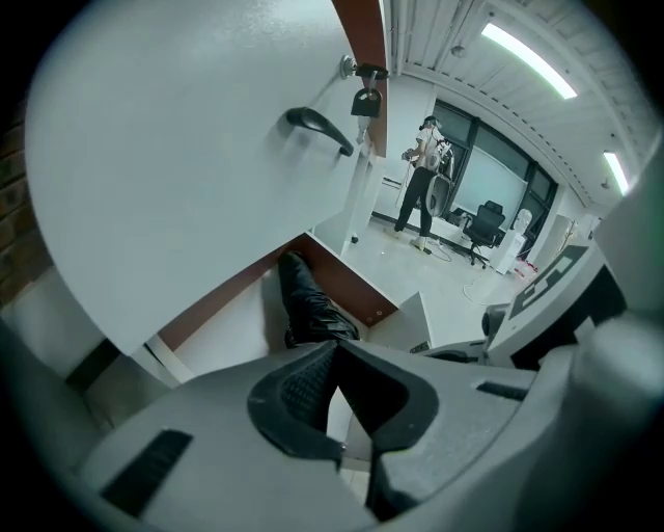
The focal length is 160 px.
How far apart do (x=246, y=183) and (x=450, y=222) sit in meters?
3.52

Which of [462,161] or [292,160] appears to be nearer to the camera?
[292,160]

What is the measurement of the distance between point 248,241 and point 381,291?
0.29m

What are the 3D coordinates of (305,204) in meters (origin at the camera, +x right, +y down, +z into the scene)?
(-0.022, -0.049, 0.126)

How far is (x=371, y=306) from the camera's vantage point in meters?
0.34

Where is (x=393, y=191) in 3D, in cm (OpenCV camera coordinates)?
(107.8, -123.6, 249.7)

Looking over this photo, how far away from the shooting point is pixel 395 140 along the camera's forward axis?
204.0cm

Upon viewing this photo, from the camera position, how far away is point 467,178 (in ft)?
7.12

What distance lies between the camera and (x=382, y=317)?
1.119 feet

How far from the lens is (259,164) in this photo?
64mm

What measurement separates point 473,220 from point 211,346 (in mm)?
3449

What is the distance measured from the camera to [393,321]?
30.4 cm

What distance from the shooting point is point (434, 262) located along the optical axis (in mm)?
1571

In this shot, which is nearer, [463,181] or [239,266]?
[239,266]

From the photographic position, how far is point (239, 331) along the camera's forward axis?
0.20 metres

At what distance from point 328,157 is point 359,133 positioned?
0.11 m

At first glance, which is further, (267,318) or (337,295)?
(337,295)
